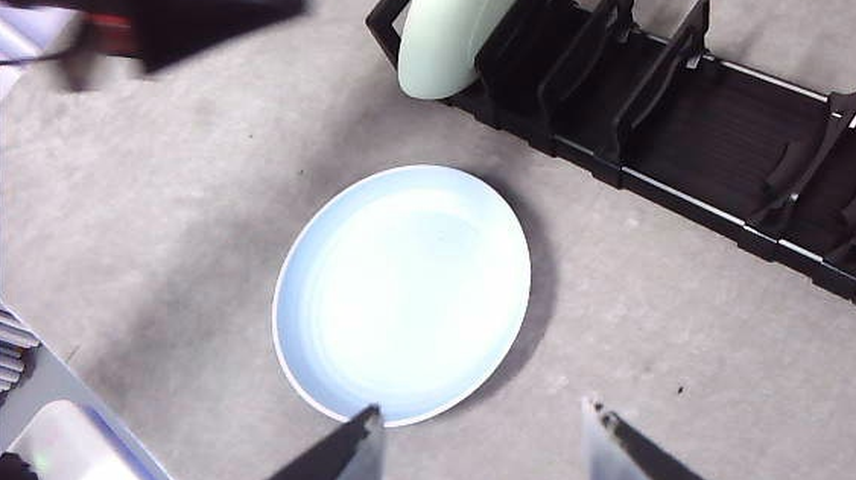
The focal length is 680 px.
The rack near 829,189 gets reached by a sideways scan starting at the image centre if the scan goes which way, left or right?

right

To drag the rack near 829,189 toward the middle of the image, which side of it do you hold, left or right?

left

